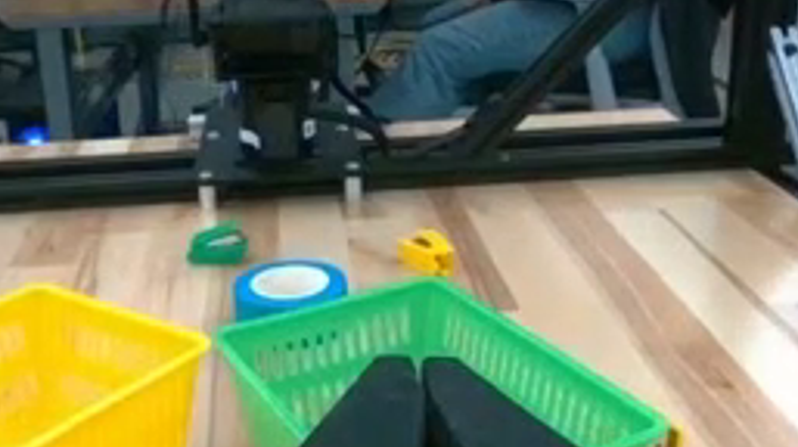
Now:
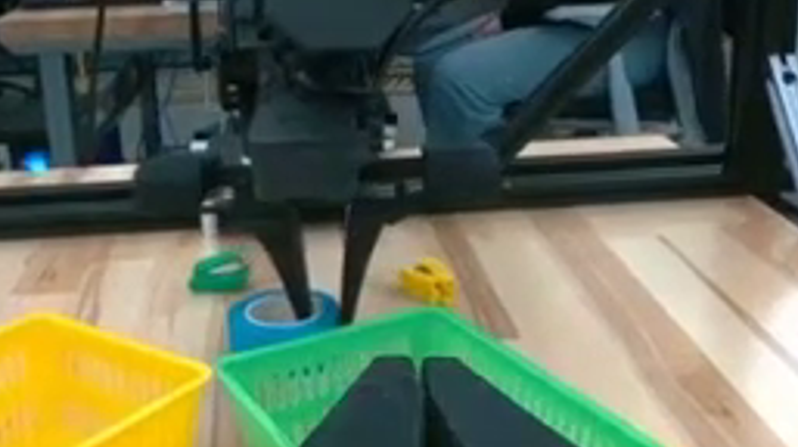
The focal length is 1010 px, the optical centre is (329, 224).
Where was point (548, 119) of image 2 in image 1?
[545, 92]
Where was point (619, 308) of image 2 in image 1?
[618, 281]
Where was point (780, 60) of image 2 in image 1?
[782, 33]
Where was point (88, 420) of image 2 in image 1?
[86, 391]
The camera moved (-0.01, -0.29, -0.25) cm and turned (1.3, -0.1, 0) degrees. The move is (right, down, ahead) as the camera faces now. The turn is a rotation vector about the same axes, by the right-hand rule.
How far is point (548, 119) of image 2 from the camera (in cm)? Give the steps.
Match in image 1: (545, 92)
Lens distortion: small
With the camera's turn undone = (545, 92) rotated by (-1.3, 0.1, 0) degrees = (546, 115)
Shift in y = 115 − 119 = -4 px, too small to triangulate
Estimated depth ≈ 74.3 cm
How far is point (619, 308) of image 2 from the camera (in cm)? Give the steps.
Match in image 1: (618, 281)
Lens distortion: small
With the camera's turn undone = (618, 281) rotated by (-1.3, 0.1, 0) degrees = (620, 304)
Shift in y = 304 − 308 = -4 px, too small to triangulate
Estimated depth ≈ 58.5 cm
